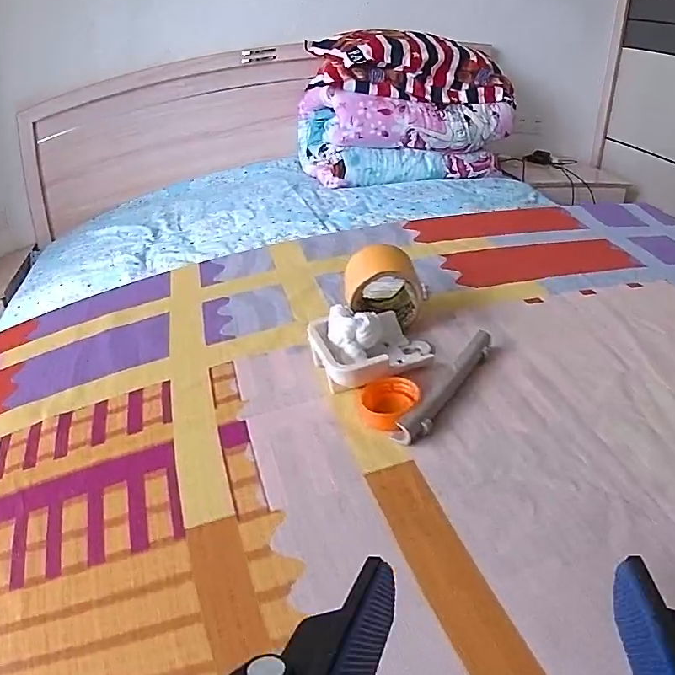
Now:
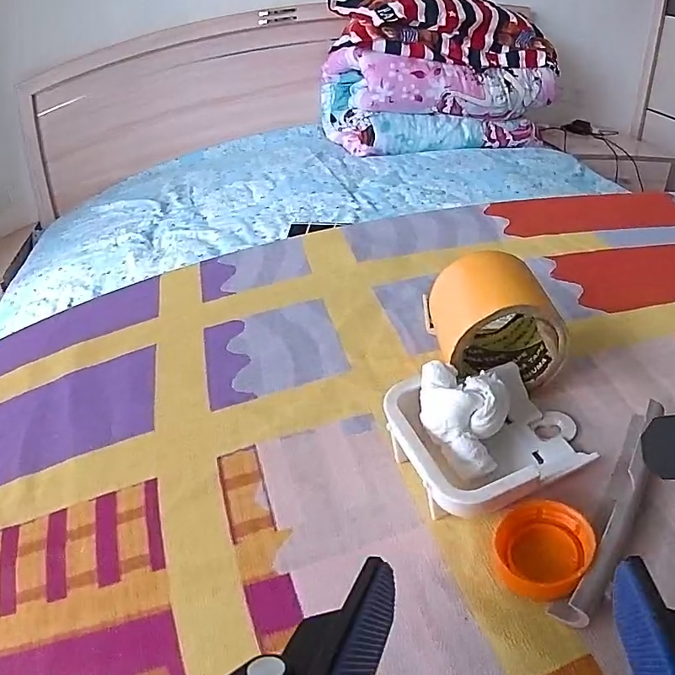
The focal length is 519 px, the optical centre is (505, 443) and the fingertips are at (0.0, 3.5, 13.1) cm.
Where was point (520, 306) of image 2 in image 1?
[390, 272]
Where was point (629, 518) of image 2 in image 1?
[449, 389]
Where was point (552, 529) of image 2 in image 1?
[399, 395]
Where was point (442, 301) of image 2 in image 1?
[349, 275]
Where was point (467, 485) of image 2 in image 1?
[349, 370]
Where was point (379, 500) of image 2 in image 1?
[301, 385]
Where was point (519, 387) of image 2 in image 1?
[394, 324]
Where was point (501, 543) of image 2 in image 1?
[365, 398]
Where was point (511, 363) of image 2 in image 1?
[390, 311]
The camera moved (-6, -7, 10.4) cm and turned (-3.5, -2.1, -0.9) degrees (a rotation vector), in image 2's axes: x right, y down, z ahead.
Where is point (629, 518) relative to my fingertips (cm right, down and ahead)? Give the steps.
Same point in image 1: (449, 389)
Lens distortion: small
Corrected for the turn = (449, 389) rotated by (3.5, 2.1, 0.9) degrees = (469, 356)
Disparity in y = 356 - 518 = -162 px
Pixels from centre = 356 - 443 = -87 px
Depth = (focal length * move down - pixels from centre * move ahead) / disparity = (519 * (-7) - (-87) * 10.4) / (-162) = (-3633 - (-904.8)) / (-162) = -2728.2 / (-162) = 16.8 cm
Right of the camera = (x - centre x) * depth / focal length = (629 - 505) * 16.8 / 519 = 4.0 cm
Down from the camera = (y - centre y) * depth / focal length = (518 - 443) * 16.8 / 519 = 2.4 cm
From the fingertips = (right, down, depth) - fingertips = (4.0, 2.4, 16.8) - (0.0, 3.5, 13.1) = (4.0, -1.1, 3.7) cm
Between the fingers? no
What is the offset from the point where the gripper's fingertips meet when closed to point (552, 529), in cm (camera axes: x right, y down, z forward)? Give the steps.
Same point in image 1: (399, 395)
Lens distortion: small
Corrected for the turn = (399, 395) rotated by (3.5, 2.1, 0.9) degrees = (419, 362)
Disparity in y = 362 - 529 = -167 px
Pixels from centre = 362 - 443 = -81 px
Depth = (focal length * move down - pixels from centre * move ahead) / disparity = (519 * (-7) - (-81) * 10.4) / (-167) = (-3633 - (-842.4)) / (-167) = -2790.6 / (-167) = 16.7 cm
Right of the camera = (x - centre x) * depth / focal length = (552 - 505) * 16.7 / 519 = 1.5 cm
Down from the camera = (y - centre y) * depth / focal length = (529 - 443) * 16.7 / 519 = 2.8 cm
From the fingertips = (right, down, depth) - fingertips = (1.5, 2.8, 16.7) - (0.0, 3.5, 13.1) = (1.5, -0.7, 3.6) cm
Between the fingers? no
